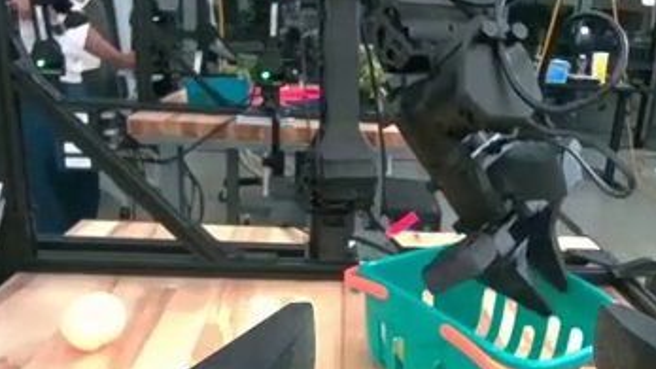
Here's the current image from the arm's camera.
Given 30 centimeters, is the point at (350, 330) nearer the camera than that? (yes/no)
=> no
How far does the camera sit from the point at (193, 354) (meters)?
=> The point at (193, 354) has a depth from the camera of 0.585 meters.
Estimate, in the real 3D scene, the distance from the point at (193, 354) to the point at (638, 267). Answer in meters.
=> Straight-line distance, the point at (193, 354) to the point at (638, 267): 0.539 meters.
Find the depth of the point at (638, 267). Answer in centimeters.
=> The camera is separated from the point at (638, 267) by 72.8 centimeters.
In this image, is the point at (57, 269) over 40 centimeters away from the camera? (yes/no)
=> yes
